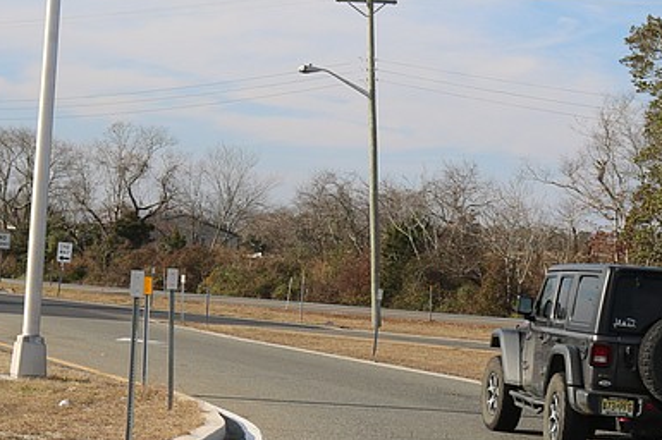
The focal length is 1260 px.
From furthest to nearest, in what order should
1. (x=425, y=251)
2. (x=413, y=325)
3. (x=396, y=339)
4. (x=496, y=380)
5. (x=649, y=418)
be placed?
(x=425, y=251)
(x=413, y=325)
(x=396, y=339)
(x=496, y=380)
(x=649, y=418)

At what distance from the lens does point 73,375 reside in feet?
59.6

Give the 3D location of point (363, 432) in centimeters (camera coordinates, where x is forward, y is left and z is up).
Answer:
(1357, -35, -228)

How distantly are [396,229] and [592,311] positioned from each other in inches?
1995

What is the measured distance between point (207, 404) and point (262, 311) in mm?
35794

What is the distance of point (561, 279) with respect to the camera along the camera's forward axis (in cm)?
1305

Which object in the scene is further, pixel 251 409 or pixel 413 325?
pixel 413 325

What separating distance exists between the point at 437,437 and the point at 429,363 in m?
13.9

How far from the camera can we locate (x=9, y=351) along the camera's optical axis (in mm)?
23685

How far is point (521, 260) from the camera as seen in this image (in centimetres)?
6038

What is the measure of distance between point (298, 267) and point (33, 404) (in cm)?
5109

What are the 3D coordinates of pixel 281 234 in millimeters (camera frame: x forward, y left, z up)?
(78174, 3105, -910)

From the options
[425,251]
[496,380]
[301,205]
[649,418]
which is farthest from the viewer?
[301,205]

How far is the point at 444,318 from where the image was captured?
5084 cm

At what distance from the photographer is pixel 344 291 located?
60770 mm

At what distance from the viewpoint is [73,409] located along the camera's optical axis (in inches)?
539

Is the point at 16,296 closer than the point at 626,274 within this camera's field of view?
No

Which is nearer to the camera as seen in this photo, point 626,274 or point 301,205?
point 626,274

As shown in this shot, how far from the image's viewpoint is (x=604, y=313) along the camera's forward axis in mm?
11627

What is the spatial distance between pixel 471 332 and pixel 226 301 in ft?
59.9

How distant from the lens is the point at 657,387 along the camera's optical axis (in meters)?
11.2

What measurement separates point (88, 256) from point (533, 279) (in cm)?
3170

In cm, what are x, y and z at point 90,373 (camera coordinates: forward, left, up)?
(1905, 365, -233)
